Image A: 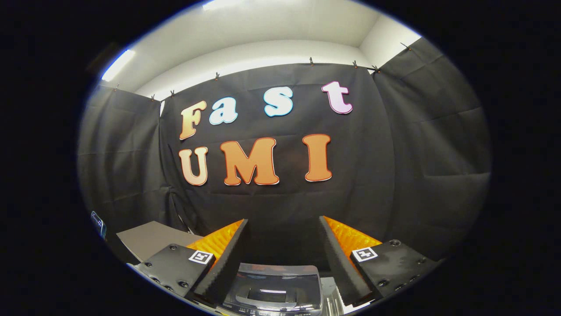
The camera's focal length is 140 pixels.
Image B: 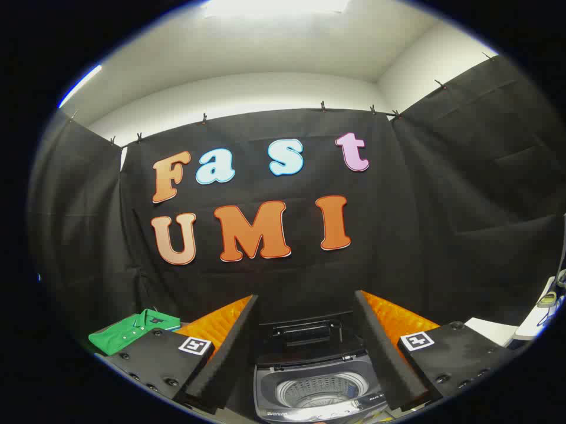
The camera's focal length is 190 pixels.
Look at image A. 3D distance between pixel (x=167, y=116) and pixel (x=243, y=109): 920 mm
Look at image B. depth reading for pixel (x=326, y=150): 1056 mm
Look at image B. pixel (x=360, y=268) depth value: 930 mm
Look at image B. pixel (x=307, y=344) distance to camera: 467 mm
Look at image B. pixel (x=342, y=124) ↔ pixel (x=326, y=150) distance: 290 mm
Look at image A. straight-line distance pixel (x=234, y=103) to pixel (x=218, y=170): 560 mm
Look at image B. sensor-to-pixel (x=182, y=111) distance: 1209 mm
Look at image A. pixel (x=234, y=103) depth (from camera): 917 mm
